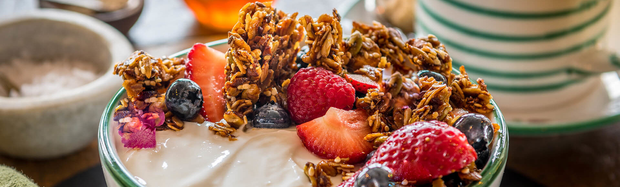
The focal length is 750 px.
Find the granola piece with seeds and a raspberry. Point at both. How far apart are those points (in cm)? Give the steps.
Granola piece with seeds: pixel (148, 72), depth ≈ 24.5 cm
Raspberry: pixel (317, 94), depth ≈ 24.5 cm
Difference in the image plane ≈ 5.6 cm
Depth difference = 24.5 − 24.5 = 0.0 cm
Distance = √(difference in the image plane² + depth difference²) = √(5.6² + 0.0²) = 5.6 cm
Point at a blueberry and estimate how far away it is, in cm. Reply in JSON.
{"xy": [477, 134], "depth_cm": 22.1}
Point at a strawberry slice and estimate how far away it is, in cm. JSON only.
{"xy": [208, 78], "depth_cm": 26.1}
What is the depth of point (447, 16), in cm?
34.7
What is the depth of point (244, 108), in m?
0.249
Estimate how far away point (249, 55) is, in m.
0.237
